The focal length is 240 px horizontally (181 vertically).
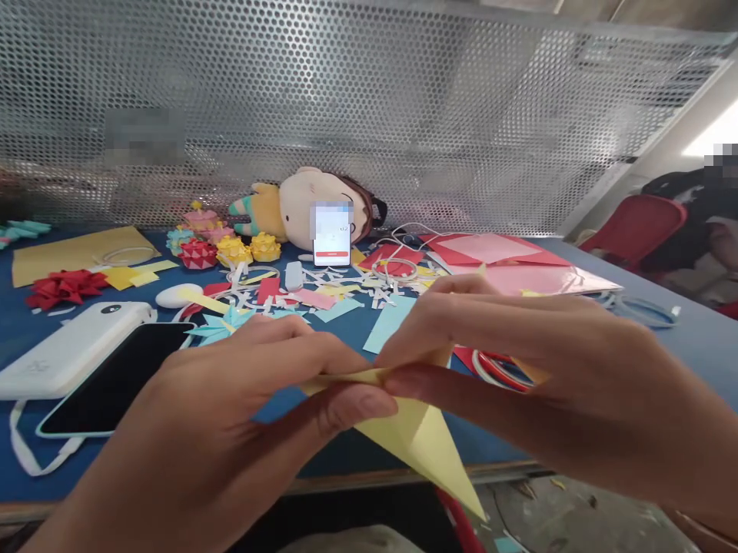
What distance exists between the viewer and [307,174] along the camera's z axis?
1.470 ft

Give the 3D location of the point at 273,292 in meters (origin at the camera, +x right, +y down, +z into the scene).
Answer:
(-0.160, 0.034, 0.387)

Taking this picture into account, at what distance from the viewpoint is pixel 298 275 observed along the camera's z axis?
0.424 metres

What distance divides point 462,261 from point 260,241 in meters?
0.425

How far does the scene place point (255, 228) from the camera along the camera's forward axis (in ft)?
1.703

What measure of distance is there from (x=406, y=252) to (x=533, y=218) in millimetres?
430

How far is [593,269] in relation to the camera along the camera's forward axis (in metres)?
0.588

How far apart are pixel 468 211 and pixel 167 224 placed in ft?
2.621

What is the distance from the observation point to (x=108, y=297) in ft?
1.092

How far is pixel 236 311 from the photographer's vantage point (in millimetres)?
332

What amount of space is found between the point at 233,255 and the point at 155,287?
0.140 meters

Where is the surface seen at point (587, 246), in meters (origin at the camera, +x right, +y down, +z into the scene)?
(1.789, -0.332, 2.175)

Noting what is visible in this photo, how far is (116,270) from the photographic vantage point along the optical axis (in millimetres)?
395

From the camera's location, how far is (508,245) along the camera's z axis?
2.169 feet

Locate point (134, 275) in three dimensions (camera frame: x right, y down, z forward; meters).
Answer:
(-0.415, -0.002, 0.388)

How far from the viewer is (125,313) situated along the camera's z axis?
28.8cm
